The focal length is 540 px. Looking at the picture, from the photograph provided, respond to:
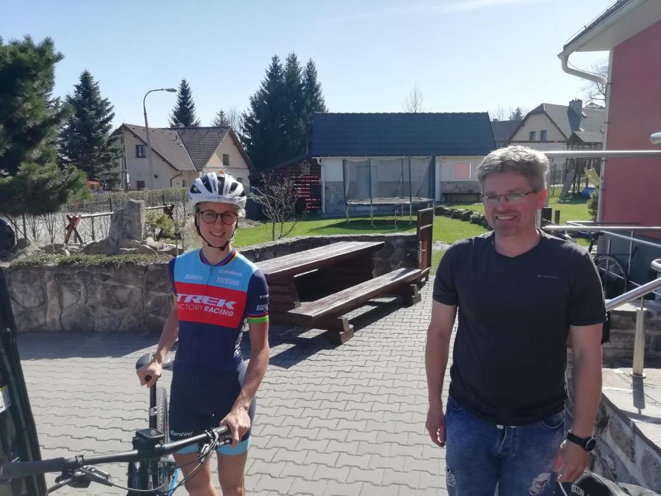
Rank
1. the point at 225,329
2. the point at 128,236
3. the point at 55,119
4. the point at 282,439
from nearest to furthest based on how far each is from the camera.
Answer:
the point at 225,329 → the point at 282,439 → the point at 128,236 → the point at 55,119

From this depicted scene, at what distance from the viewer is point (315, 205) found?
28453 millimetres

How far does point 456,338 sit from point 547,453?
1.86 feet

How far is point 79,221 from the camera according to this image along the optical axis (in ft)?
49.7

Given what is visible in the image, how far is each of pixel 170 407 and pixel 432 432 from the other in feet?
4.12

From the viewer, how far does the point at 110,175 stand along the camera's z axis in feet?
130

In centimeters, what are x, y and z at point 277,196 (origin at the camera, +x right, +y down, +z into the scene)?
(-158, -154, 1605)

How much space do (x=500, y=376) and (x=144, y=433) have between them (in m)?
1.35

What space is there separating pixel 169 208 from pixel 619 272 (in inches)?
509

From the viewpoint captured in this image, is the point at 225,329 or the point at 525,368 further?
the point at 225,329

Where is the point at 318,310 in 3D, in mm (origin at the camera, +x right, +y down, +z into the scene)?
(-137, 722, 6211)

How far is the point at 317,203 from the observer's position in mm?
28547

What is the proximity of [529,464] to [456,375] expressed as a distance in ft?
1.45

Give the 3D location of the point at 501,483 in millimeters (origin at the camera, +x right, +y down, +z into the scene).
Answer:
(704, 970, 2230)

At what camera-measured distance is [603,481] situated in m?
2.06

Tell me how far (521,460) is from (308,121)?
48.6 meters

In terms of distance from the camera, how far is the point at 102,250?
33.7 ft

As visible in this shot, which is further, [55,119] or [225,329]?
[55,119]

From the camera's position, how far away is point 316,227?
20125 millimetres

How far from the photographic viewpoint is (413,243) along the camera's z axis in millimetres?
10055

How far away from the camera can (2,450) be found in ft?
6.73

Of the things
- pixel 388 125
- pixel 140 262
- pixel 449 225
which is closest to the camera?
pixel 140 262

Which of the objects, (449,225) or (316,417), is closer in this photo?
(316,417)
